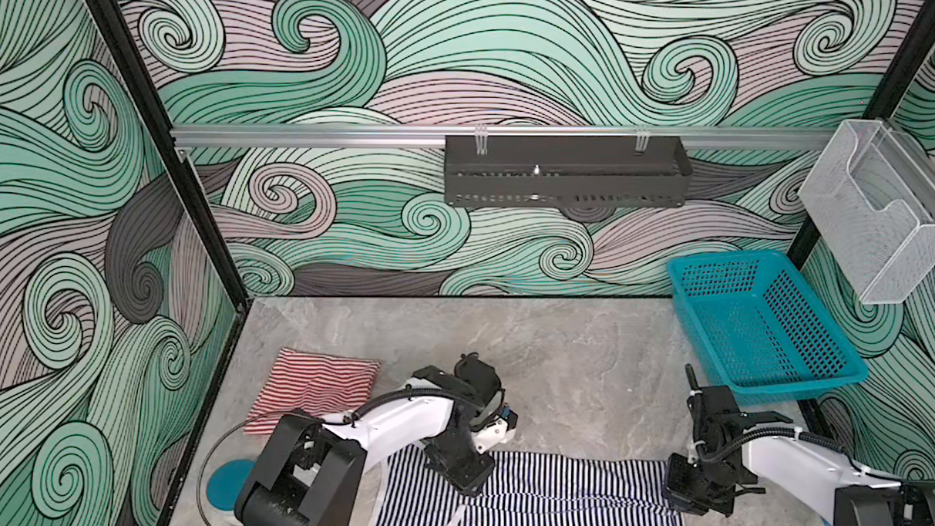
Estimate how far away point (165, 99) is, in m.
0.935
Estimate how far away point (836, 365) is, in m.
1.027
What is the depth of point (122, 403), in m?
0.881
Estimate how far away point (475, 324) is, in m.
1.195
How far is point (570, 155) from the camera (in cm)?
97.3
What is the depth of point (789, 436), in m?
0.609
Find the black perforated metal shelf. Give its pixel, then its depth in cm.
(490, 170), 97.0 cm
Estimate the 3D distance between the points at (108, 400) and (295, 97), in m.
0.567
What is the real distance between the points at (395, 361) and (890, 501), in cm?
84.2
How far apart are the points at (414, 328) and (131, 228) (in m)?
0.529
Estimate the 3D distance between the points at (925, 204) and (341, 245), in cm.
100.7
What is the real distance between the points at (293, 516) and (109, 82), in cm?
75.4
